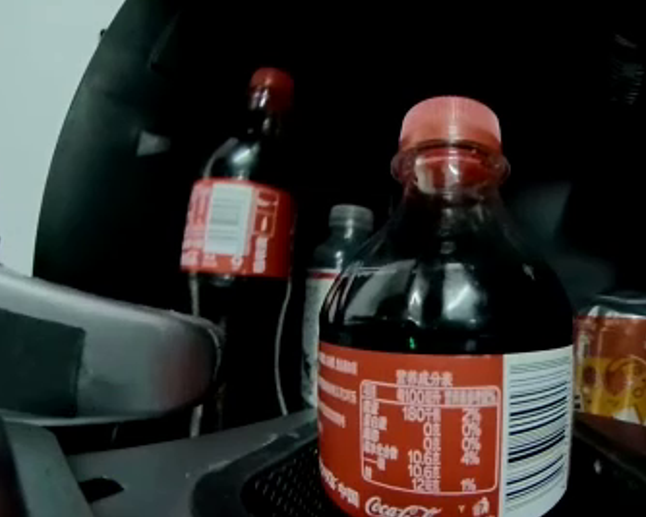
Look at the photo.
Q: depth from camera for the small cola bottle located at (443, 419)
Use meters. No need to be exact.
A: 0.04 m
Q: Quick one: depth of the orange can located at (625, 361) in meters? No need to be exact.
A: 0.08 m
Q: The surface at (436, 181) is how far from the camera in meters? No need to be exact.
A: 0.07 m
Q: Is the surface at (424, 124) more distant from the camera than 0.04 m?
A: yes
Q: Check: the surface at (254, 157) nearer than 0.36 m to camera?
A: yes
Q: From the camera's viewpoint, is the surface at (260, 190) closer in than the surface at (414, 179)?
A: no
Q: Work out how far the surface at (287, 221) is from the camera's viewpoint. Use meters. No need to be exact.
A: 0.17 m
